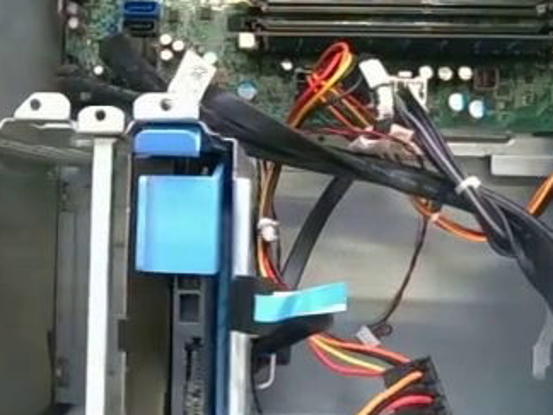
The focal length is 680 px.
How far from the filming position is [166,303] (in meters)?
0.184

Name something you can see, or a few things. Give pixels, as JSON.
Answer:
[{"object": "flat blue wire", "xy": [297, 298]}]

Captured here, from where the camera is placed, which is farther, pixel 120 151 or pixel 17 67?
pixel 17 67

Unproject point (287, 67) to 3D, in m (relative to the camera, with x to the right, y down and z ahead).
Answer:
(0.005, -0.063, 0.307)

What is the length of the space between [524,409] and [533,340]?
0.033m

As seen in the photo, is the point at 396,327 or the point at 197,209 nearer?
the point at 197,209

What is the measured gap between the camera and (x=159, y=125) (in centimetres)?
18.2

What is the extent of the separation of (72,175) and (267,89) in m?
0.106

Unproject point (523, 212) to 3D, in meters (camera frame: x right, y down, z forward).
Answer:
(0.093, 0.002, 0.259)

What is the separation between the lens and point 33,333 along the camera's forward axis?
29.8cm

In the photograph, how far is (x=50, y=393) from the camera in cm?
31.8

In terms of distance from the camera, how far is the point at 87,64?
0.319m

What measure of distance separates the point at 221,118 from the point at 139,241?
0.084 m

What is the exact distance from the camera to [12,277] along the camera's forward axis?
0.896 feet

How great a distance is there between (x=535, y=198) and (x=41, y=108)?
0.716ft

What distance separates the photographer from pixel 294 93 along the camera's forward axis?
0.318 metres

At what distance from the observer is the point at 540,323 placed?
334mm

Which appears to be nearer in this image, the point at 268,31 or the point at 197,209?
the point at 197,209
